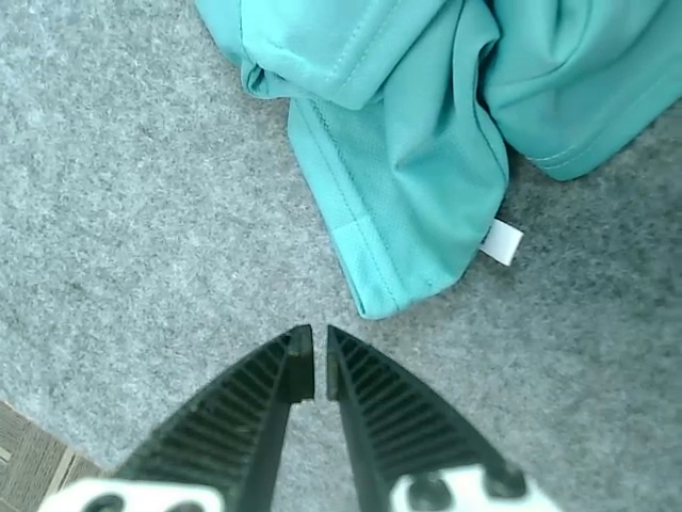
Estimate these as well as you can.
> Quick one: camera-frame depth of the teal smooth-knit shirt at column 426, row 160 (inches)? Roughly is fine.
~7 inches
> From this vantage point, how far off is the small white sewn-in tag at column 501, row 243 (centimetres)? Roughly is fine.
~18 centimetres
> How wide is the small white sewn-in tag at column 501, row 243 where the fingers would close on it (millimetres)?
~12 millimetres
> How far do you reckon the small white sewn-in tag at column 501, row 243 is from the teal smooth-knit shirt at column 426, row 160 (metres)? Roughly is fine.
~0.04 metres
